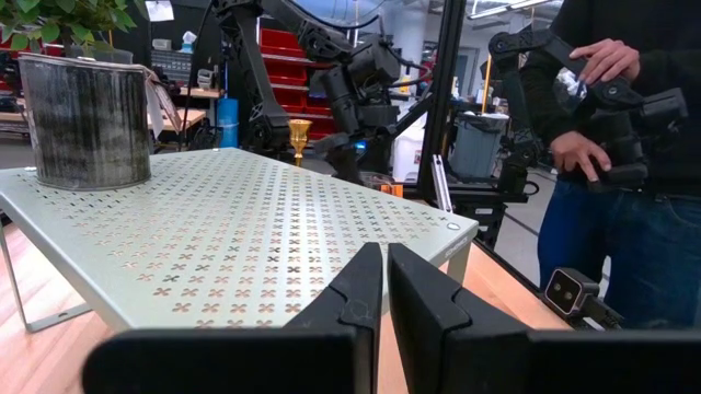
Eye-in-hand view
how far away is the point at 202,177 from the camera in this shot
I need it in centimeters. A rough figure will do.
around 31 centimeters

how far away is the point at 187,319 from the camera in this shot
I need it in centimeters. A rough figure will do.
around 14 centimeters

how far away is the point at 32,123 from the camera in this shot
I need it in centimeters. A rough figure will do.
around 25 centimeters

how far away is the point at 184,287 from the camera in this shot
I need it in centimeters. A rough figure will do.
around 16 centimeters

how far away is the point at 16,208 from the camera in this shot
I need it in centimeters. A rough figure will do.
around 21 centimeters

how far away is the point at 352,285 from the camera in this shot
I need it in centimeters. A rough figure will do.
around 8 centimeters

